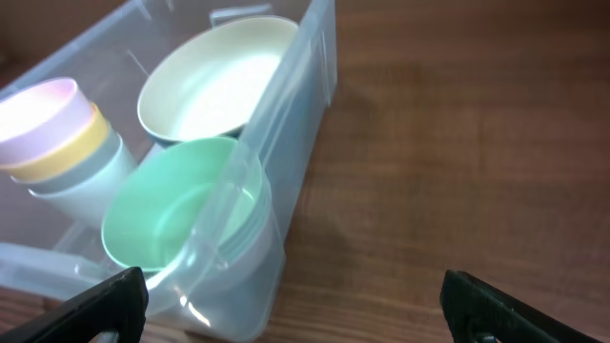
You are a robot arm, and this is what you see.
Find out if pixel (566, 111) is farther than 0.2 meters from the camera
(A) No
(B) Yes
B
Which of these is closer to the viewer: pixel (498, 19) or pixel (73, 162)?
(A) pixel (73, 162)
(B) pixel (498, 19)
A
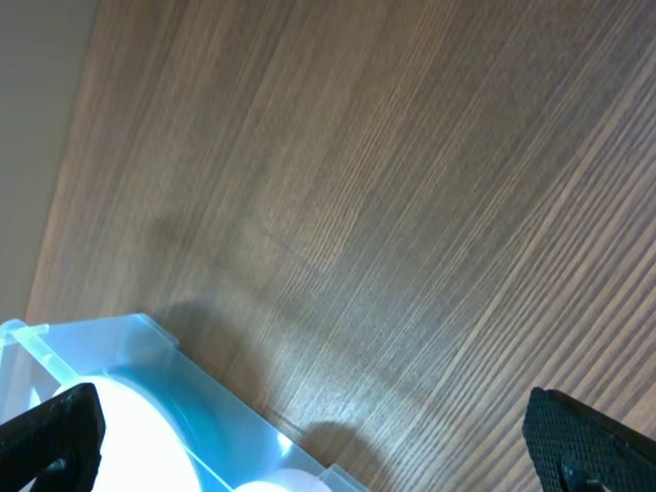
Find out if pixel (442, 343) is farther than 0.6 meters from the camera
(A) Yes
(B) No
B
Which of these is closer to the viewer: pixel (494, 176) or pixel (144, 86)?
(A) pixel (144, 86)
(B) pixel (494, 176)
B
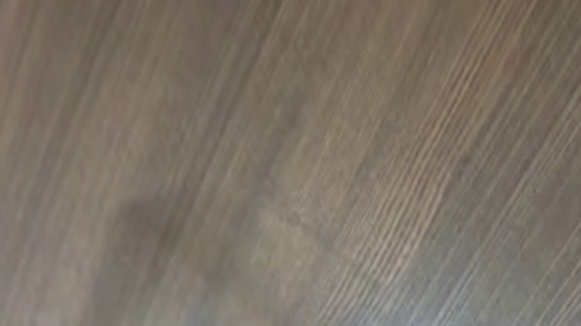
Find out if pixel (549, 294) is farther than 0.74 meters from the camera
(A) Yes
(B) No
B
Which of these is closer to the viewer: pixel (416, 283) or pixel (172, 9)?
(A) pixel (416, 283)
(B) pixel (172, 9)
A
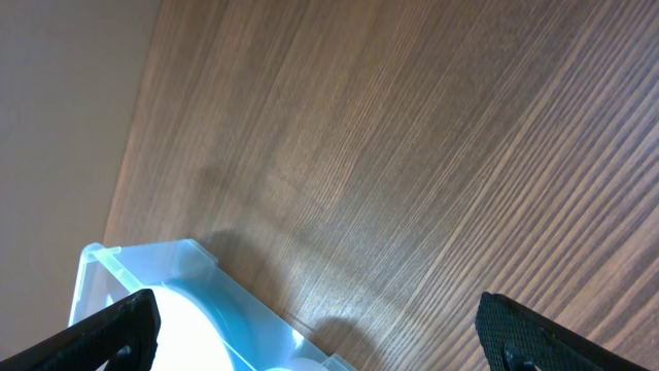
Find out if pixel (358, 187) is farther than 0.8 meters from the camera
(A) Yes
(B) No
B
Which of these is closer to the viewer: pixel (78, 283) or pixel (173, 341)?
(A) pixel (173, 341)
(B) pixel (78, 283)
B
